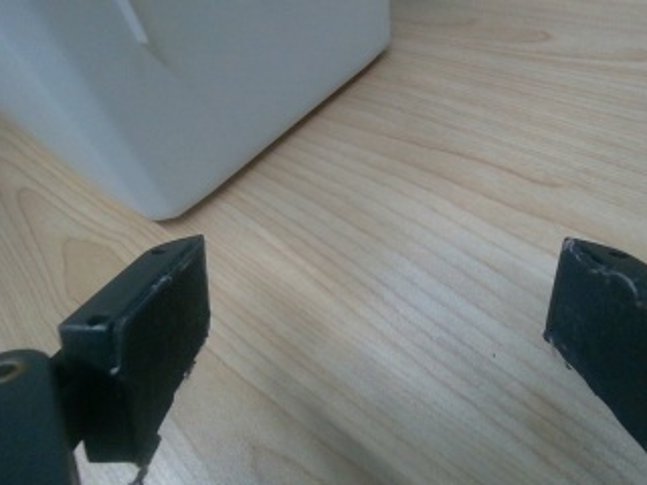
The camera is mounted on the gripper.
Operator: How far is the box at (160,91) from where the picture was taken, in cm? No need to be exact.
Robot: It's about 14 centimetres away.
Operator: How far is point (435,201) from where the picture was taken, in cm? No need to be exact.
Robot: It's about 16 centimetres away.
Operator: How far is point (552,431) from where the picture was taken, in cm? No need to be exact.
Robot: It's about 10 centimetres away.
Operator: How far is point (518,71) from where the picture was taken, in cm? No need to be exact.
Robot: It's about 20 centimetres away.
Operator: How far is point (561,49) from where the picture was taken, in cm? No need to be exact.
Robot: It's about 20 centimetres away.
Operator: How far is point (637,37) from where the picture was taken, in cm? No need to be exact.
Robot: It's about 20 centimetres away.
